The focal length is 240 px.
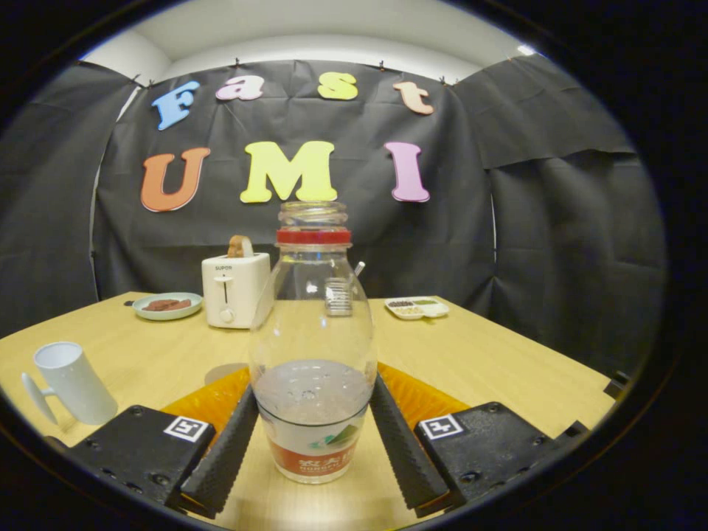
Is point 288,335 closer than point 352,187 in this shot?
Yes

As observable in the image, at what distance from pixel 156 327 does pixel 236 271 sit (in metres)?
0.259

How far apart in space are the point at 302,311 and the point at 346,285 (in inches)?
0.88

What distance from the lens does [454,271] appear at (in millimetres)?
933

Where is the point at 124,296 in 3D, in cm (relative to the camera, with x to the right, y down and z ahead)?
(-82.2, 12.1, 57.4)

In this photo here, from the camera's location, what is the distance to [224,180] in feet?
2.470

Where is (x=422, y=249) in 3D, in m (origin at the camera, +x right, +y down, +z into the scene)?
(0.265, -0.070, 0.898)

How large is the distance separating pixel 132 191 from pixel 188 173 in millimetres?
302

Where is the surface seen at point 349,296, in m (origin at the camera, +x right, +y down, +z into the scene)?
(-0.002, 0.014, 0.099)

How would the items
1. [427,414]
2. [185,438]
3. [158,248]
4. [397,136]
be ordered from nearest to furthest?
[185,438], [427,414], [158,248], [397,136]

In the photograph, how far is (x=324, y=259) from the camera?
0.319ft

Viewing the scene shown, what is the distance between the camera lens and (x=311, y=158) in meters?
0.818

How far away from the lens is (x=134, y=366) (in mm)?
223

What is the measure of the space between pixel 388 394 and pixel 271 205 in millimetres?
811

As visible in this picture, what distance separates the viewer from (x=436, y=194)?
0.909 metres

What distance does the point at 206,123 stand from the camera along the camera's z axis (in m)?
0.729

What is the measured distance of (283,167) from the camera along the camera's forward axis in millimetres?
797

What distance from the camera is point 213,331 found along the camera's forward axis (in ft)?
1.358

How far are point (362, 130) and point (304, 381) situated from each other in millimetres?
1043

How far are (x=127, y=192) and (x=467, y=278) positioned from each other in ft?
5.008

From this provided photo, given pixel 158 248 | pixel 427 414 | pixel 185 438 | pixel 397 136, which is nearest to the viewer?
pixel 185 438

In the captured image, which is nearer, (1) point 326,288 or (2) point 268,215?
(1) point 326,288

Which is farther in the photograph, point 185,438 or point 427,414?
point 427,414
